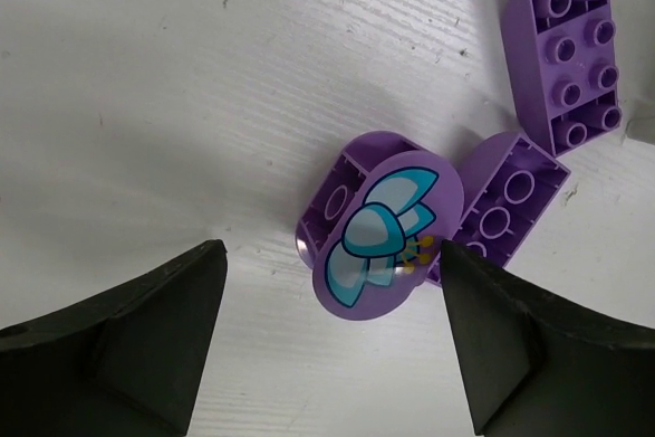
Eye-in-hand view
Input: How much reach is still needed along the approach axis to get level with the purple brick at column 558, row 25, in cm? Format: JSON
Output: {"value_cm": 5.7}
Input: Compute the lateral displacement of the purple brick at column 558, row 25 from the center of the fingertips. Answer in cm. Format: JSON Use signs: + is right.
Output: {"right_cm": 7.8}
